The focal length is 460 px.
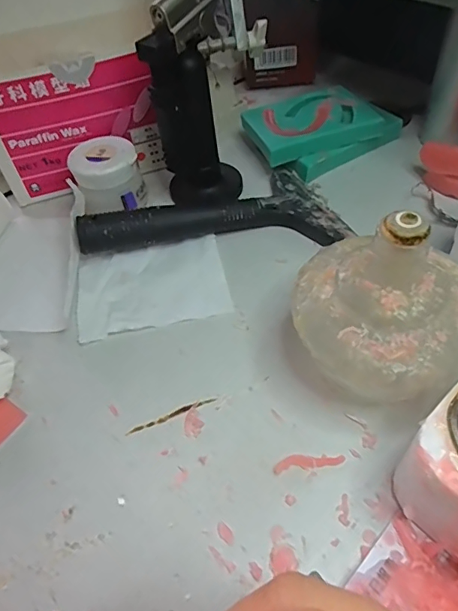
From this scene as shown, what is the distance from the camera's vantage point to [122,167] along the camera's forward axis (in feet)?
1.096

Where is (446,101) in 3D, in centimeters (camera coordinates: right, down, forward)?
(17.2, -16.2, 36.4)

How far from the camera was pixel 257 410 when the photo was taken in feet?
0.846

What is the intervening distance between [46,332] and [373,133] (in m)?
0.294

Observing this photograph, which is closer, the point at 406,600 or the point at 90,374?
the point at 406,600

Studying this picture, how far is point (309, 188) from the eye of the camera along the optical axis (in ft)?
1.220

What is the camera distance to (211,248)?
0.339 meters

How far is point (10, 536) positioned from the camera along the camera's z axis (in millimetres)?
224

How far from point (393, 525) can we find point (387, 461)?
1.20 inches

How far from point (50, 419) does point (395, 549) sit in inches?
7.58

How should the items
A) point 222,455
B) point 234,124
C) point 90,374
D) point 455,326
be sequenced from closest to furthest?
point 455,326
point 222,455
point 90,374
point 234,124

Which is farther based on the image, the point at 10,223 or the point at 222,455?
the point at 10,223

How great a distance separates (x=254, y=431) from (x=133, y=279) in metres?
0.142

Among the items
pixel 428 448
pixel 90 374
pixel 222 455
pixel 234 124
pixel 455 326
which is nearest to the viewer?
pixel 428 448

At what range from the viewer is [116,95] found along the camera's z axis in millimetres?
343

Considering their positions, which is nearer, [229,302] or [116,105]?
[229,302]

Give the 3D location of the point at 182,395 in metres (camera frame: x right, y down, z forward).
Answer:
(-0.027, 0.053, 0.267)

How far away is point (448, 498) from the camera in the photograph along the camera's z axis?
176 mm

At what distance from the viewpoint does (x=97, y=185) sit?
1.099 ft

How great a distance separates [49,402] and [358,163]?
0.306 meters

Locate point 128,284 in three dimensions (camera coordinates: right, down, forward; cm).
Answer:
(-7.1, -1.5, 32.4)

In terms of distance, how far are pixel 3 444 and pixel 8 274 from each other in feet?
0.438

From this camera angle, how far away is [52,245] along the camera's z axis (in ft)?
1.144
